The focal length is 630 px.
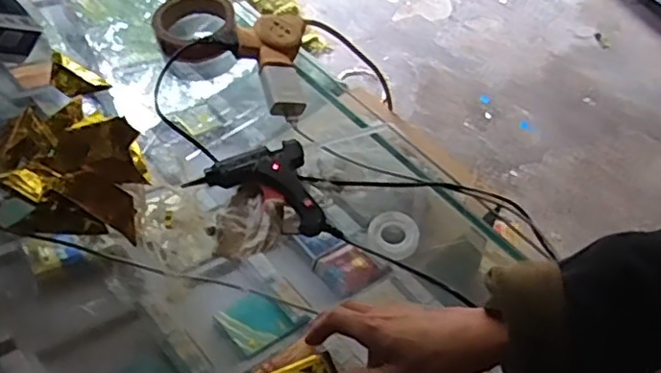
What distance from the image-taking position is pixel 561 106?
174.6cm

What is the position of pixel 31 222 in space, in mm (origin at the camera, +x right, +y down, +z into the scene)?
(-288, 35, 603)

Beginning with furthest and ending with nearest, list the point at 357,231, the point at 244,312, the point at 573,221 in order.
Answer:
the point at 573,221 → the point at 357,231 → the point at 244,312

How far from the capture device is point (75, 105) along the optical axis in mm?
696

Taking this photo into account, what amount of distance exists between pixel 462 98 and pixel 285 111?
3.851ft

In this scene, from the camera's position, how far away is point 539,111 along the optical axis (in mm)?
1727

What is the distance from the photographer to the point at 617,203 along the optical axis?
61.38 inches

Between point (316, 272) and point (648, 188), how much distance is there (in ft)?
3.723

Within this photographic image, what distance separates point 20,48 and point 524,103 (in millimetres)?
1335

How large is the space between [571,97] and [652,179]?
322mm

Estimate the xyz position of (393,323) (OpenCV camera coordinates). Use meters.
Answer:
(0.045, 0.099, 0.452)

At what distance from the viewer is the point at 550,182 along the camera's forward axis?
160.8 cm

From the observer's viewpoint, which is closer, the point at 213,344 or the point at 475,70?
the point at 213,344

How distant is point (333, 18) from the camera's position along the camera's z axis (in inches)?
77.16

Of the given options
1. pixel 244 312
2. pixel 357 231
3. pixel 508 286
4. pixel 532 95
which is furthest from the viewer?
pixel 532 95

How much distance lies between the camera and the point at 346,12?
1.950 m

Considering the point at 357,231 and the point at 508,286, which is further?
the point at 357,231

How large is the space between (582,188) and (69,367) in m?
1.333

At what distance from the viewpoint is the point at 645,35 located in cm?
188.9

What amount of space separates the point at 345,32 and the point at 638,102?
868 mm

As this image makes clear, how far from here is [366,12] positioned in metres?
1.945

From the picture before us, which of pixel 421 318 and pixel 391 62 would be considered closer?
pixel 421 318

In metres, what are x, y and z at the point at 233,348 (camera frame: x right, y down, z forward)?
(-0.103, 0.173, 0.671)
